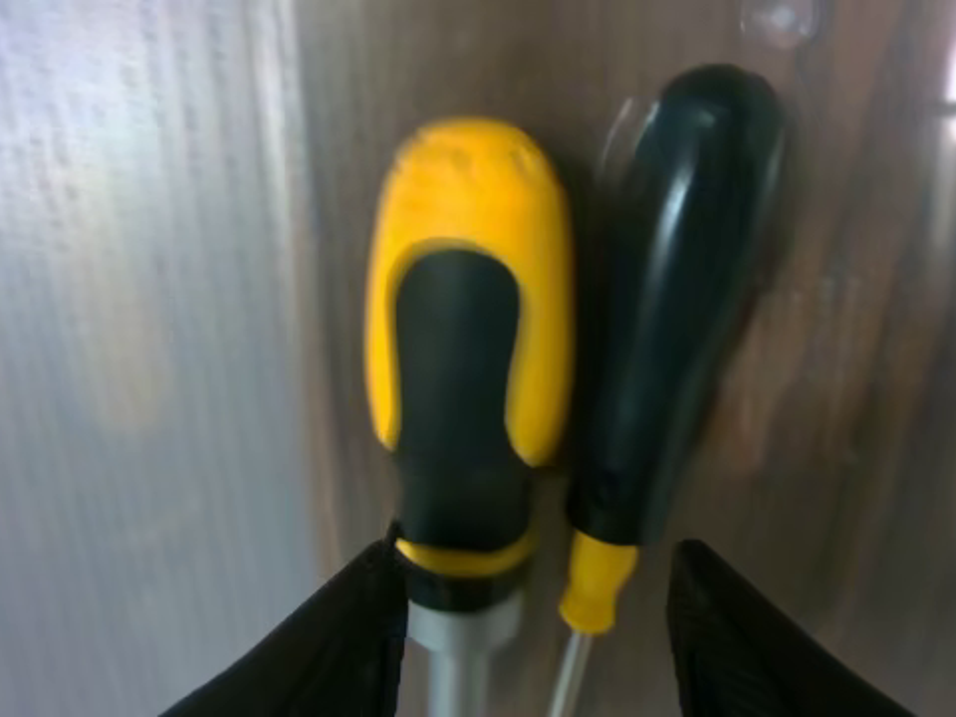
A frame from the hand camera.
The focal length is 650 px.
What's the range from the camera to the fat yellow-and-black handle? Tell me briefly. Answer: About 86 millimeters from the camera.
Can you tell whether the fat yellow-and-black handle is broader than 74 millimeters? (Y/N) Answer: N
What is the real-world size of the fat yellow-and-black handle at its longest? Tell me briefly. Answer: Around 73 millimeters long.
